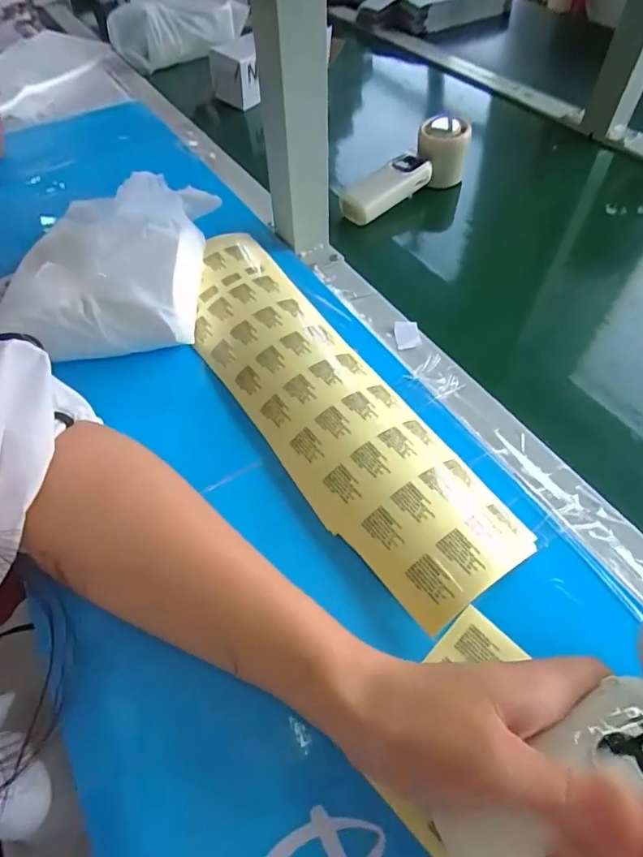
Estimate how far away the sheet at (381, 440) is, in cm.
34.9
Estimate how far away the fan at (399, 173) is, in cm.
51.4
